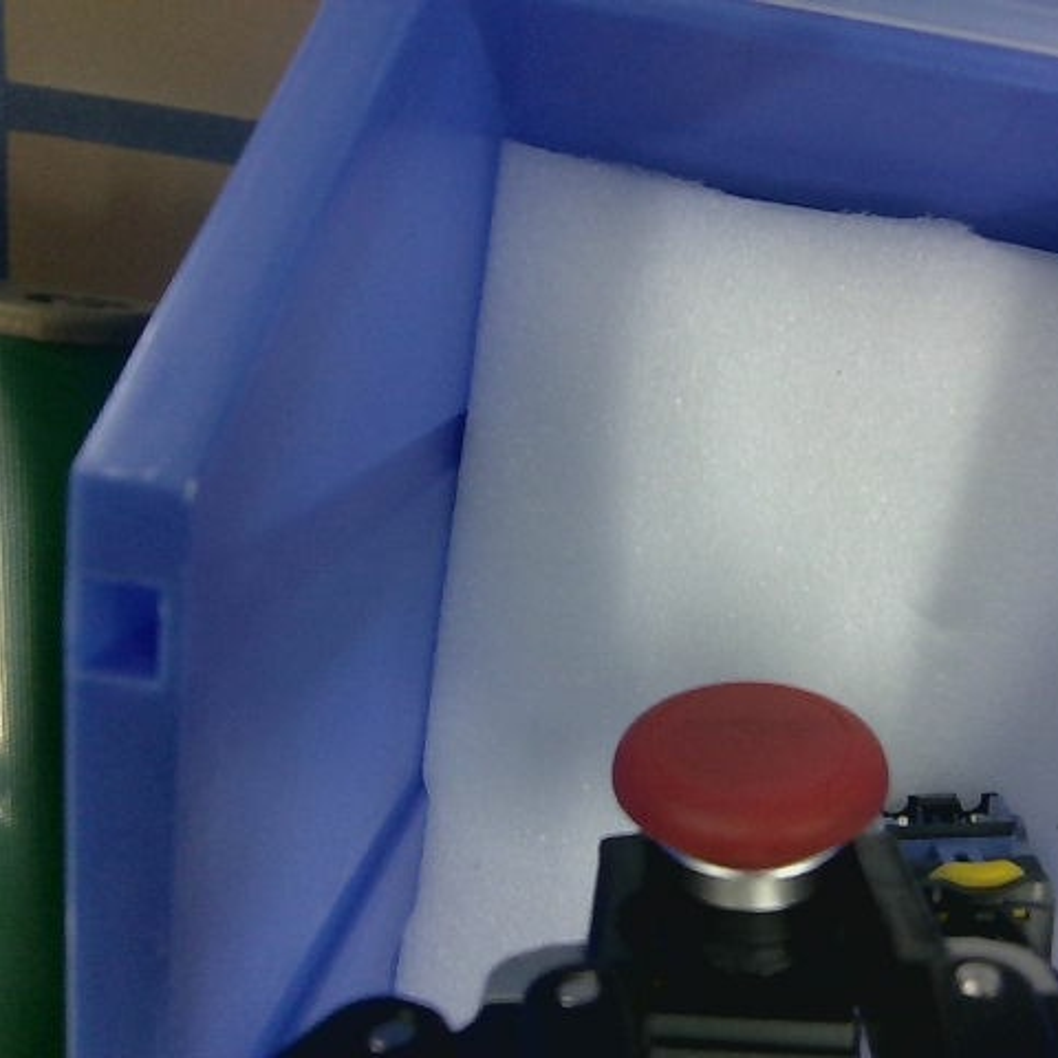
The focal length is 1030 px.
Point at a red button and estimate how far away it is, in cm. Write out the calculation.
Position in the image: (748, 776)
Edges: (613, 776), (887, 776)
Span in the image = 887 - 613 = 274 px
True span ≈ 4.1 cm
Depth = focal length * true span / span in the image = 1030 * 4.1 / 274 = 15.4 cm
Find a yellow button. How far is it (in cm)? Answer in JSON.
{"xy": [999, 871], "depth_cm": 18.9}
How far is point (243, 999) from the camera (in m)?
0.143
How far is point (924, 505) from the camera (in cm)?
20.9
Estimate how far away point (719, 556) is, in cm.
21.4
